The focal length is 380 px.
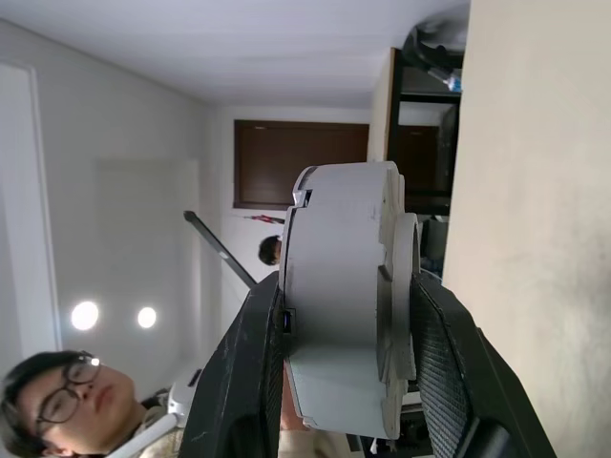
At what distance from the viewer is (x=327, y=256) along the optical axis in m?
0.09

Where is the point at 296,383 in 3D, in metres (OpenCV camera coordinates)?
(-0.001, 0.040, 0.096)

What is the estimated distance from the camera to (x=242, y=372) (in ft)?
0.22

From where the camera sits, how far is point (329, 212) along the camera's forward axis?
0.309ft

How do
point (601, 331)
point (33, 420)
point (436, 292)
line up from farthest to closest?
1. point (33, 420)
2. point (601, 331)
3. point (436, 292)

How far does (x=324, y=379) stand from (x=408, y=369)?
0.072 ft

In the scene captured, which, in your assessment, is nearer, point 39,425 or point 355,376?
point 355,376

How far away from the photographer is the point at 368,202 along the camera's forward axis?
0.09 metres

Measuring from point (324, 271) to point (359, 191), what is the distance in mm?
23

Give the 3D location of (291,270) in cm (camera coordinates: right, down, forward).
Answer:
(-0.2, 1.0, 9.0)

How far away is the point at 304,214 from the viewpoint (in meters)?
0.10

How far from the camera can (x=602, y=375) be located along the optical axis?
23.5cm

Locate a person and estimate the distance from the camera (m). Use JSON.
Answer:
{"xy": [57, 396], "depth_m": 0.630}

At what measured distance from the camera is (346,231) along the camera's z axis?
90 millimetres

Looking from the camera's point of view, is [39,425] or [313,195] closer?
[313,195]

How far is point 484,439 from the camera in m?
0.06

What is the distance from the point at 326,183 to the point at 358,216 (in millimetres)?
16
